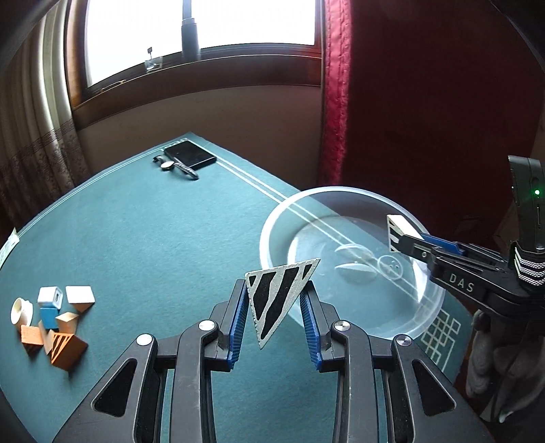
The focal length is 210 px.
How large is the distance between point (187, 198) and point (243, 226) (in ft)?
0.402

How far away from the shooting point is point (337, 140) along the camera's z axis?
52.6 centimetres

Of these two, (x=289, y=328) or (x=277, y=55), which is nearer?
(x=289, y=328)

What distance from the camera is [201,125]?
650mm

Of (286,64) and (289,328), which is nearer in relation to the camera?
(289,328)

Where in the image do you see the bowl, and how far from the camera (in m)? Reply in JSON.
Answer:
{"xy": [273, 218], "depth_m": 0.245}

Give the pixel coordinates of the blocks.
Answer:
(51, 320)

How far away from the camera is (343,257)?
245 mm

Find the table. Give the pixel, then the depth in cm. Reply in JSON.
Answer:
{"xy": [143, 239], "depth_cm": 26.0}

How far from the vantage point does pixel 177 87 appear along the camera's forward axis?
0.537 metres

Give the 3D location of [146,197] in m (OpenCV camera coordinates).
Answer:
(-0.229, -0.061, 0.330)

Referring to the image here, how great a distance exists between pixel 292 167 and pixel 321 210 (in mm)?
552

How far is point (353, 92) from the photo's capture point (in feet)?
1.293

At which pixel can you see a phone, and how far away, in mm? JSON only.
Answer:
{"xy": [191, 155], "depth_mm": 421}

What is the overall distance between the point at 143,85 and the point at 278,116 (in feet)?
1.691

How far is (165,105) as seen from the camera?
573 millimetres

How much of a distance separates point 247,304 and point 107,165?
953 mm

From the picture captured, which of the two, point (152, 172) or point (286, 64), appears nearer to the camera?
point (152, 172)

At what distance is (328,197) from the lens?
0.978ft

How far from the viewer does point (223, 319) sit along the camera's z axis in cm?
8.5

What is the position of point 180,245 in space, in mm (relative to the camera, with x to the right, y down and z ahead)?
(-120, 19, 254)
